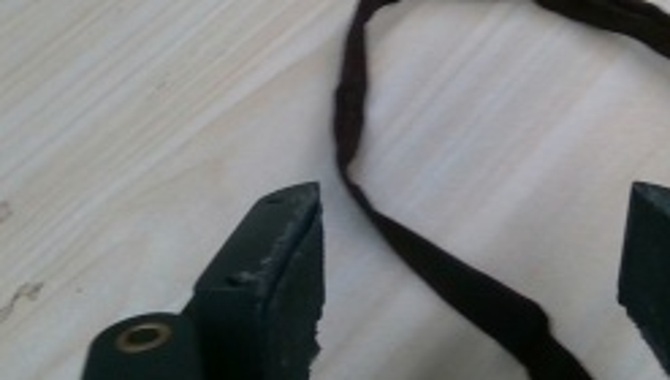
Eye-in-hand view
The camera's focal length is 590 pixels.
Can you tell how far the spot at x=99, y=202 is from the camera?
Roughly 18 cm from the viewpoint.
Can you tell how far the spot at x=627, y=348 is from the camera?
Roughly 13 cm from the viewpoint.
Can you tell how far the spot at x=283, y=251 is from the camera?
Roughly 8 cm from the viewpoint.
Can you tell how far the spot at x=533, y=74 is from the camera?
Roughly 16 cm from the viewpoint.
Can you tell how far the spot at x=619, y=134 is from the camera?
Roughly 15 cm from the viewpoint.
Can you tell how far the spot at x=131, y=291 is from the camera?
Roughly 16 cm from the viewpoint.
